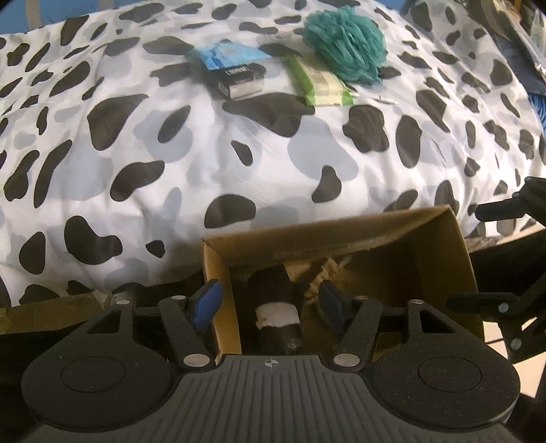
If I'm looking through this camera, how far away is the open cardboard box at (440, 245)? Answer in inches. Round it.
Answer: Estimated at 10 inches.
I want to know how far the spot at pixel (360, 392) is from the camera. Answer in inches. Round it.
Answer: It's 2 inches away.
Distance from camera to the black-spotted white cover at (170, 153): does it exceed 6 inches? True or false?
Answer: true
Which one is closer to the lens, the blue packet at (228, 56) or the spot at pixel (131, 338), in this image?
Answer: The spot at pixel (131, 338) sits closer.
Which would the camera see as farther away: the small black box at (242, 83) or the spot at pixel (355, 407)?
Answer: That would be the small black box at (242, 83).
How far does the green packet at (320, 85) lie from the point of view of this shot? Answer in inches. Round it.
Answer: Looks like 11 inches.
